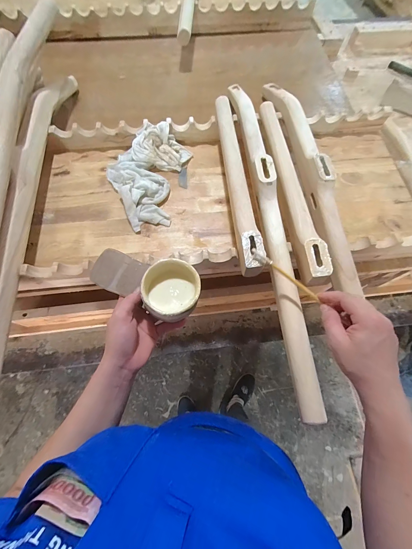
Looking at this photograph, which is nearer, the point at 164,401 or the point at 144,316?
the point at 144,316

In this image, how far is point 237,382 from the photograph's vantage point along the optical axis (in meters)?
1.269

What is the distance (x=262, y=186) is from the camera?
43.5 cm

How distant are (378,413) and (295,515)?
13.1 cm

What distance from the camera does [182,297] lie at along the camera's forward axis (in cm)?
35.2

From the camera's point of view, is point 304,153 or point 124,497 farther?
point 304,153

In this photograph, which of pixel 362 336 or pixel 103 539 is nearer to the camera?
pixel 103 539

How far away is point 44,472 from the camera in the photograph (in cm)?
20.6

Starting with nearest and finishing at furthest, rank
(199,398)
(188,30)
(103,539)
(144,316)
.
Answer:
(103,539) → (144,316) → (188,30) → (199,398)

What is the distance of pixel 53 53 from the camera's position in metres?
0.730

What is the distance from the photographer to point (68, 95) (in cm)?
64.6

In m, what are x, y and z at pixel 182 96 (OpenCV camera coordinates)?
(-0.064, -0.493, 0.695)

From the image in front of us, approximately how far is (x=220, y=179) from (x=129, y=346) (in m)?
0.396

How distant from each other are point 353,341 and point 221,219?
0.327m

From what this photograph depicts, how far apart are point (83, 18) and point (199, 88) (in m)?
0.410

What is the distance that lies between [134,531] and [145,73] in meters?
0.935

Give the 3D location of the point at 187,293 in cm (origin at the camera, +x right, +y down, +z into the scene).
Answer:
(-2.6, 2.7, 35.3)

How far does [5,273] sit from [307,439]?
1.360 m

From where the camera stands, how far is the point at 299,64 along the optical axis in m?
0.737

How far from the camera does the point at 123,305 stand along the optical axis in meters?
0.347

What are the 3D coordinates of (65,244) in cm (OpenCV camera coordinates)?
(-27.1, -5.8, 48.3)

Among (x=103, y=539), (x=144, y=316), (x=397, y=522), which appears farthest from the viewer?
(x=144, y=316)

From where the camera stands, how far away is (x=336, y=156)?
585 millimetres
